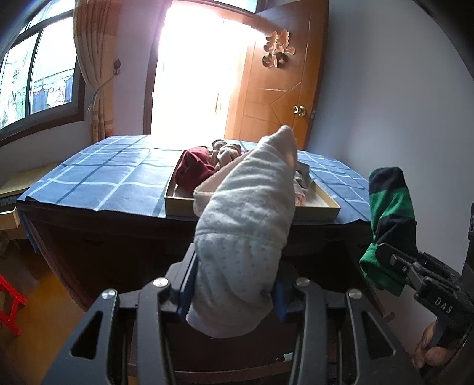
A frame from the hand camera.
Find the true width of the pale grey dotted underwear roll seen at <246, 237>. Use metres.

Best guess: 0.050m.

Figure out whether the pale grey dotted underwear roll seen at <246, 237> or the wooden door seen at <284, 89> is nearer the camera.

Pretty sure it's the pale grey dotted underwear roll.

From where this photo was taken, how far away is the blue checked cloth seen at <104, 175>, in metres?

Approximately 0.338m.

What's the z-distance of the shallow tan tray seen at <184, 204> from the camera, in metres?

Around 0.253m.

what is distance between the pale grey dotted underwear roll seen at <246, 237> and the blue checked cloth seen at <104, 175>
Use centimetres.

The distance is about 39.9cm.

